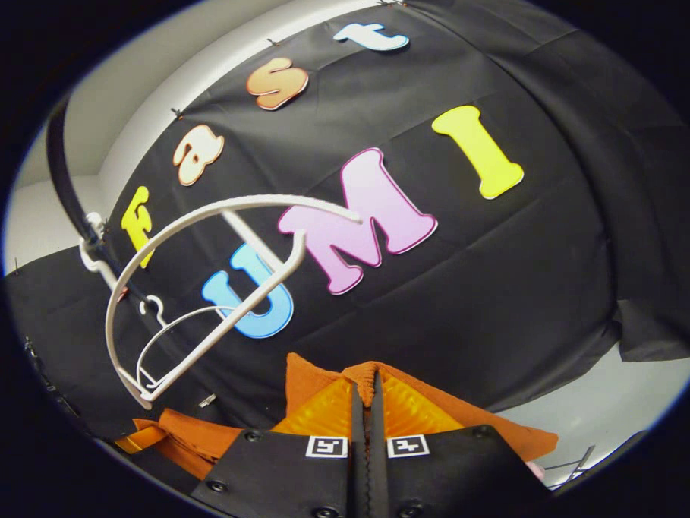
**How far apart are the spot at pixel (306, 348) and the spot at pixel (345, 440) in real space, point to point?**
Roughly 27 inches in a straight line.

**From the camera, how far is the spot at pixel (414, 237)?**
Maybe 23 inches.

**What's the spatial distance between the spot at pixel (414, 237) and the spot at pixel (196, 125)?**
approx 37 inches

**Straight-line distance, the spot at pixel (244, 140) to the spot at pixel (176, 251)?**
Around 21 inches, point to point.

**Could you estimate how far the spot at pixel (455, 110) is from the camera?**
About 20 inches.

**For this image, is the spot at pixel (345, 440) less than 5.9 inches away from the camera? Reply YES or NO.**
YES

